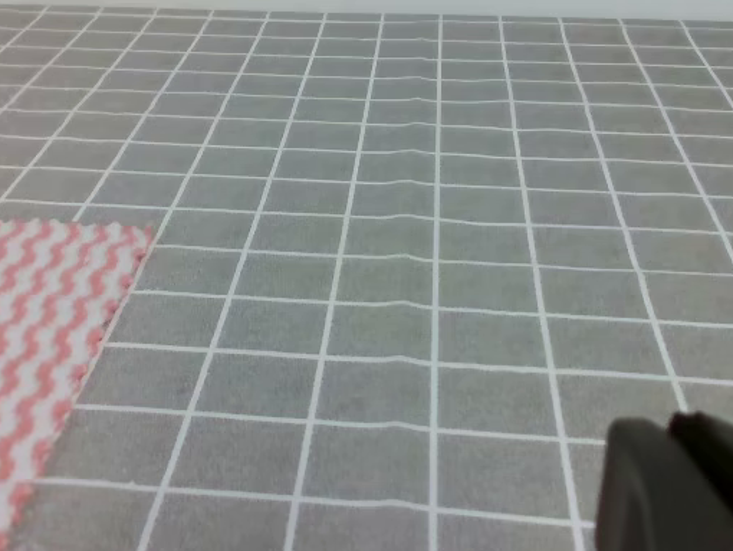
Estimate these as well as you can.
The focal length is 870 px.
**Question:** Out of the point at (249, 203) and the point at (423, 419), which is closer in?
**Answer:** The point at (423, 419)

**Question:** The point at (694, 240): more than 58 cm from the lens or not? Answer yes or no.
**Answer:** No

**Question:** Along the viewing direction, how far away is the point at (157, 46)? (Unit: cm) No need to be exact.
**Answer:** ~66 cm

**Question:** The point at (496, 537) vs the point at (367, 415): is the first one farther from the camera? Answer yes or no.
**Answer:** No

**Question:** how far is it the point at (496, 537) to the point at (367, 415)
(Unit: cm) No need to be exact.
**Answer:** ~7 cm

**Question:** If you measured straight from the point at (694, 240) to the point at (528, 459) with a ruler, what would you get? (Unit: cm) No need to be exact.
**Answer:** ~19 cm

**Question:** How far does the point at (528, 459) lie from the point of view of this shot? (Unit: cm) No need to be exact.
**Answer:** ~32 cm

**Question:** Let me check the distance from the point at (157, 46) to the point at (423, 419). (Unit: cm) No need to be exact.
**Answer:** ~43 cm

